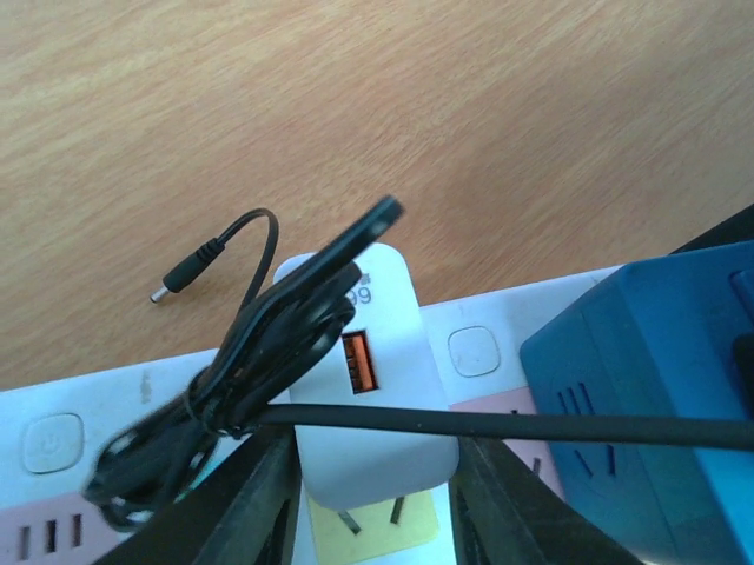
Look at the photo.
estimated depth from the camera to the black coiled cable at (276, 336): 8 cm
